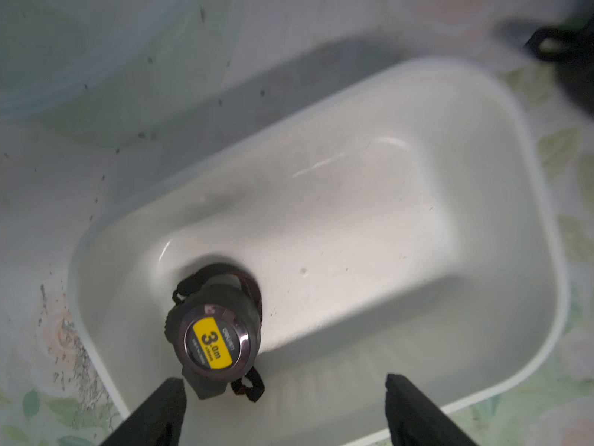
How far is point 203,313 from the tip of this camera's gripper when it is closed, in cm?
8.3

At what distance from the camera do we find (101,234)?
123mm

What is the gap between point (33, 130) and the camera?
176mm

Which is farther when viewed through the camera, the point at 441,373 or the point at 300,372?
the point at 300,372

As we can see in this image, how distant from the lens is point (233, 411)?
184 millimetres

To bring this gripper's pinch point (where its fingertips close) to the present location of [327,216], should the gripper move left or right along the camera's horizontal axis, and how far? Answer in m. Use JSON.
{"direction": "right", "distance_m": 0.027}

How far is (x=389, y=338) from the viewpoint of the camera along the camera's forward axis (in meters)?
0.196

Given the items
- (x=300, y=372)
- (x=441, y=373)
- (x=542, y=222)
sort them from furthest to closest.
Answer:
(x=300, y=372) → (x=441, y=373) → (x=542, y=222)

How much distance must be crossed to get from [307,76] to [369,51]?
4.5 cm

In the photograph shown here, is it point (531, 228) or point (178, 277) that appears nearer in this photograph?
point (531, 228)

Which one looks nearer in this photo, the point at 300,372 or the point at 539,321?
the point at 539,321

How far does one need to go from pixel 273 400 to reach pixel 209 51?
0.789ft

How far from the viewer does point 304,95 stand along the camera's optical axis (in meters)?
0.182

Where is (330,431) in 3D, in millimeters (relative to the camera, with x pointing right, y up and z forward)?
(21, -124, 153)

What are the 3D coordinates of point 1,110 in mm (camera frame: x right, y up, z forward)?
(-214, 76, 174)

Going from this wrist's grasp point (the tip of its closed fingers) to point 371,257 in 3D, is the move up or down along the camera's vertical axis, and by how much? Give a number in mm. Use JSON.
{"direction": "up", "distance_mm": 31}

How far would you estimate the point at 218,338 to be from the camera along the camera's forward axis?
15.5cm

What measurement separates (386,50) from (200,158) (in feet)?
0.486

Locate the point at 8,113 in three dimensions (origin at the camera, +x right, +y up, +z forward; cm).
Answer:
(-20.9, 7.5, 17.4)

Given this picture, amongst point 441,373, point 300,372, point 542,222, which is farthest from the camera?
point 300,372

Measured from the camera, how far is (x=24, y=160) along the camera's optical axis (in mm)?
177

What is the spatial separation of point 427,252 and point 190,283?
178mm

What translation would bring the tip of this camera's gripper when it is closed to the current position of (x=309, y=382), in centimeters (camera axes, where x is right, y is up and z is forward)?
(1.4, -5.8, 9.4)

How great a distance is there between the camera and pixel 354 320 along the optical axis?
195 millimetres

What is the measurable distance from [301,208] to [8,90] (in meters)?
0.224

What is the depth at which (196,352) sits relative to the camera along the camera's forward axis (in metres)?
0.155

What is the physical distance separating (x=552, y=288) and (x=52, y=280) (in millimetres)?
325
